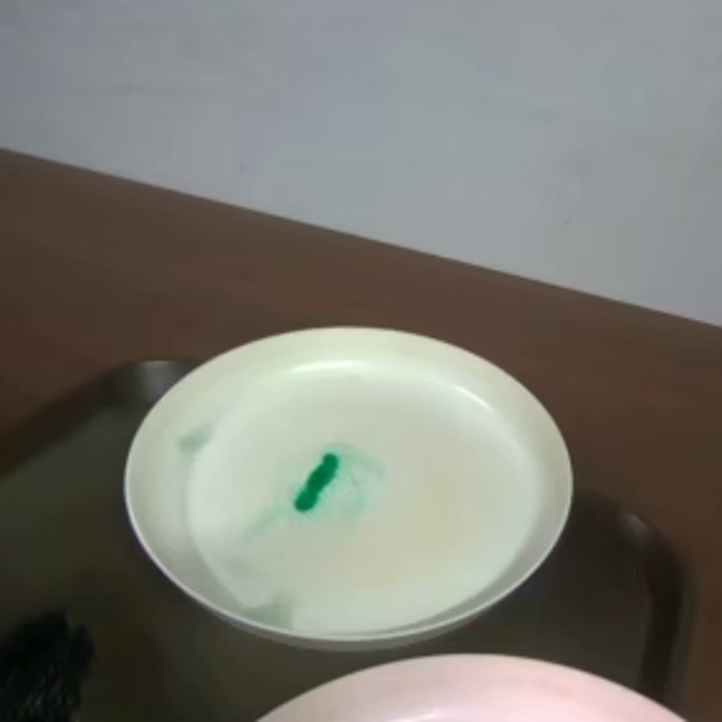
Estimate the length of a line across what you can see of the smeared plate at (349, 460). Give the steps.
Real size ≈ 19.4 cm
Edge pixels: (127, 487), (571, 487)
Apparent size = 571 - 127 = 444 px
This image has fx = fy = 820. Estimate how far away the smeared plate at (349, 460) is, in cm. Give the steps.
Depth = focal length · real size / apparent size = 820 · 19.4 / 444 = 35.8 cm
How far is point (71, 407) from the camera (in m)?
0.396
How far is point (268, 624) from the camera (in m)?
0.307
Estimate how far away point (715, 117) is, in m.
0.560
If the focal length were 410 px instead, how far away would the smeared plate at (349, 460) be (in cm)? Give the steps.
Depth = focal length · real size / apparent size = 410 · 19.4 / 444 = 17.9 cm
